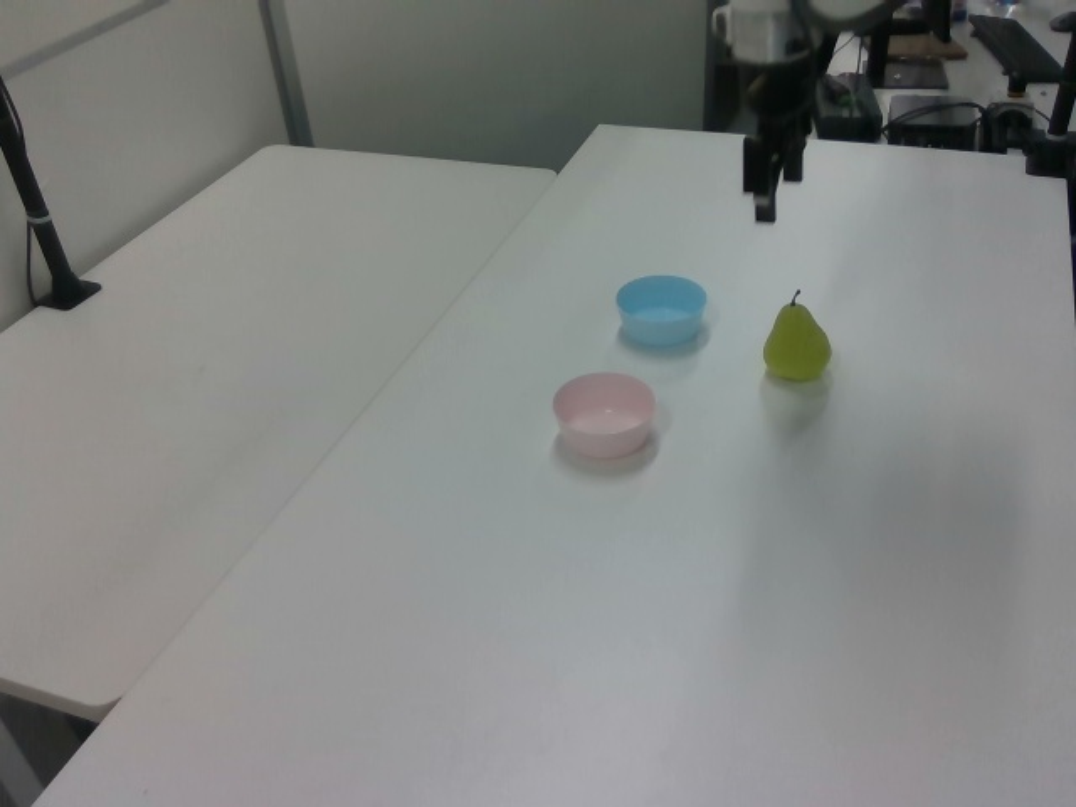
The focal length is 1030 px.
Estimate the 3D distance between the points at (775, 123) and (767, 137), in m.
0.03
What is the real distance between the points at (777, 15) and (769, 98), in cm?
8.4
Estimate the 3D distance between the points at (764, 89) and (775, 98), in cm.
1.4
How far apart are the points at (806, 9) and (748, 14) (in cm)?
11.0
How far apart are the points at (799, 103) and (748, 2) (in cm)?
11.5
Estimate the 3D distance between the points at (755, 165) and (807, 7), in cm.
19.3
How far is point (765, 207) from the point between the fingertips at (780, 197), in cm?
5.9
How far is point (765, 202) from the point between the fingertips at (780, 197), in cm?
6.1
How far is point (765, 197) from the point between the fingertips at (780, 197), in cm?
6.4
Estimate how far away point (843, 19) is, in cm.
86.0
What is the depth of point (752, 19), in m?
0.97
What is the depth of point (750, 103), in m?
1.04
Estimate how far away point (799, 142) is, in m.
1.12
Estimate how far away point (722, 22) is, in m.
1.06
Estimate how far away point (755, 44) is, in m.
0.99
